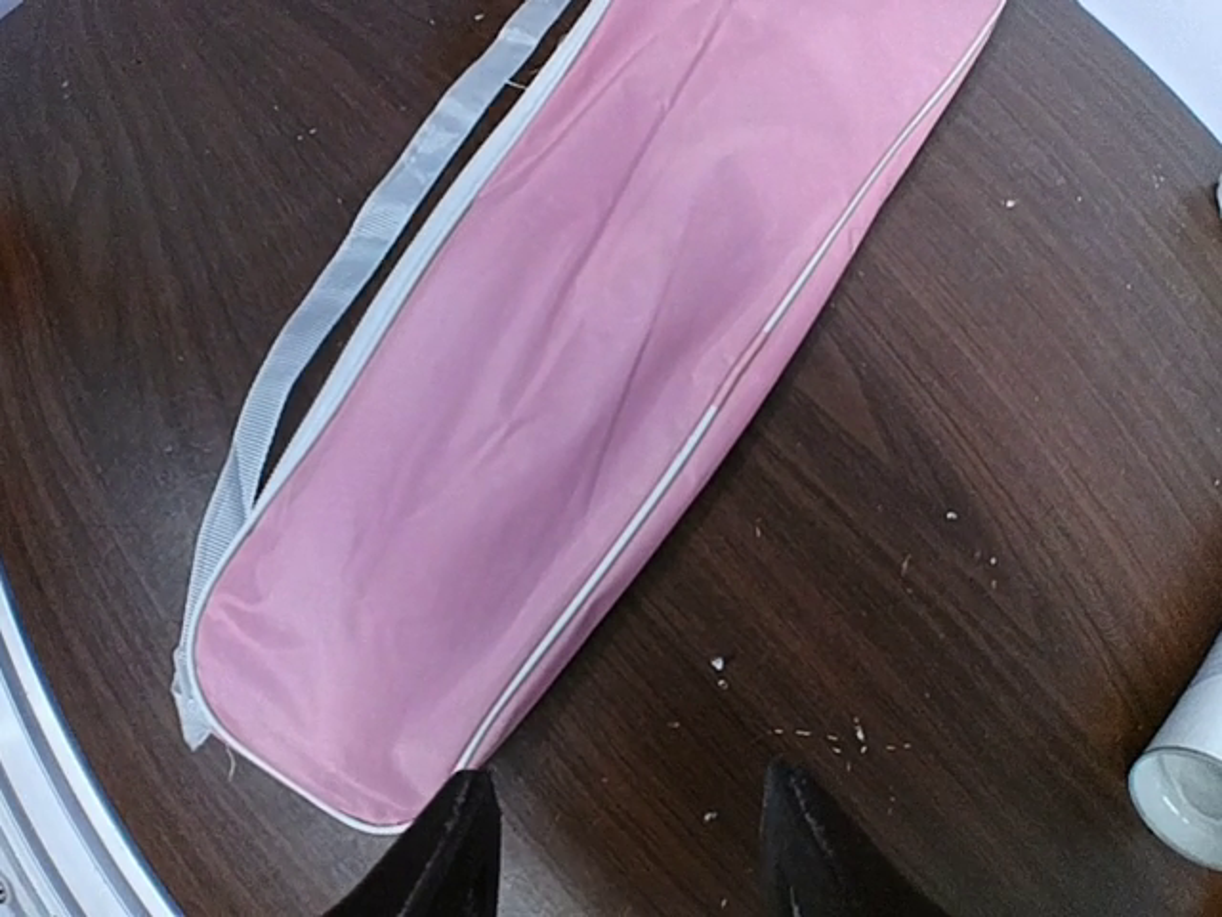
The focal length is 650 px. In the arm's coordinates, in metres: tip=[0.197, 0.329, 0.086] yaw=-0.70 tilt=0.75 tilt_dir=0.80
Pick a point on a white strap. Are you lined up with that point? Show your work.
White strap: pixel (379, 224)
Where the gripper would land if it went straight down: (610, 748)
Error right in the image ≈ -0.080 m
Error up in the image ≈ 0.165 m
Image right, in the arm's axes = (cos(yaw), sin(yaw)) = (cos(-0.70), sin(-0.70)) = (0.765, -0.644)
Image up, in the arm's axes = (-sin(yaw), cos(yaw)) = (0.644, 0.765)
Move = error right · image right + error up · image up = -0.080 · (0.765, -0.644) + 0.165 · (0.644, 0.765) = (0.045, 0.178) m
New position = tip + move = (0.197, 0.329) + (0.045, 0.178) = (0.242, 0.507) m
Distance to move = √(0.045² + 0.178²) = 0.184 m
Lined up (within 0.02 m)? 0.184 ≥ 0.02, so no
